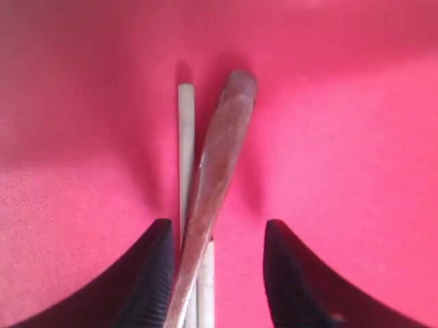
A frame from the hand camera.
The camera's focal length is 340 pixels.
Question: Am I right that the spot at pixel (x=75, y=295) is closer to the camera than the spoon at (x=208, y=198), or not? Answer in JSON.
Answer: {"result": true}

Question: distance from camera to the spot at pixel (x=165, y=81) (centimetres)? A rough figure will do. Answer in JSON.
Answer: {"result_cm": 13}

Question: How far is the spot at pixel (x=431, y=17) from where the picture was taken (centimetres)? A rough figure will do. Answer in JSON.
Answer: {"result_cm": 13}

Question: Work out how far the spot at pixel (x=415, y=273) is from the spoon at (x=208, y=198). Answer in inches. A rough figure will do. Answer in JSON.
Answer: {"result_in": 4}

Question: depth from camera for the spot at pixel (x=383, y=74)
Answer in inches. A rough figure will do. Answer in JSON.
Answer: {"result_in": 5}

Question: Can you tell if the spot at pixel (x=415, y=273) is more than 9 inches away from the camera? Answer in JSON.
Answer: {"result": false}

